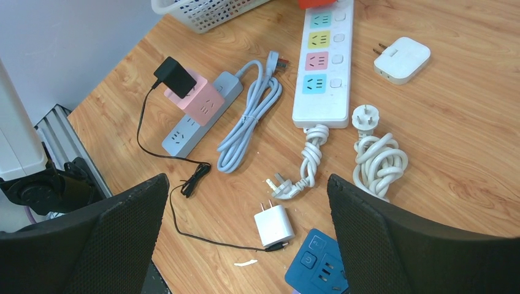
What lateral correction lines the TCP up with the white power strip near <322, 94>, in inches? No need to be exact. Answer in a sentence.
Lining my fingers up with the white power strip near <322, 94> takes a sideways move of 4 in to the right.
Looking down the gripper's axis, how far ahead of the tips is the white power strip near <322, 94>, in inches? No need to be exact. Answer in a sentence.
The fingertips would draw even with the white power strip near <322, 94> after a forward move of 9 in.
